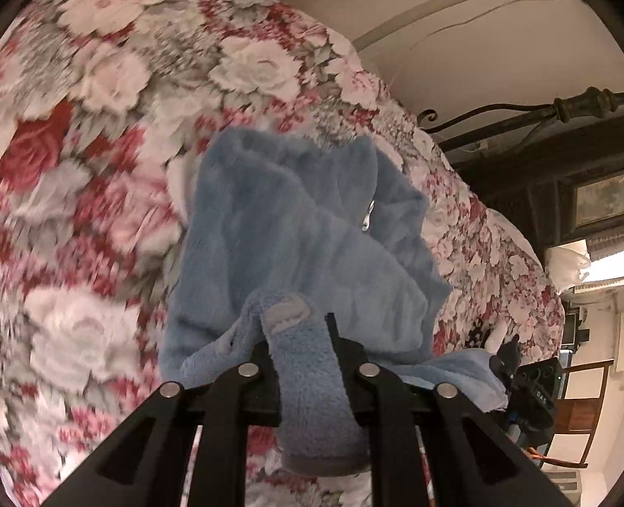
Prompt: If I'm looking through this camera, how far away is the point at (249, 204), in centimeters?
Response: 19.4 centimeters or so.

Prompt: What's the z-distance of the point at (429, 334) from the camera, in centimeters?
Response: Depth: 34.3 centimeters.

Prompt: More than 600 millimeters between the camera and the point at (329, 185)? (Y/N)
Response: N.

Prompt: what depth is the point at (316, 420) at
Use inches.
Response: Close to 2.5 inches.

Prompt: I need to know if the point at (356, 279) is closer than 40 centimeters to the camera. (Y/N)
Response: Y.

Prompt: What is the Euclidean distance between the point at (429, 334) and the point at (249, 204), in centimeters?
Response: 31.8 centimeters or so.

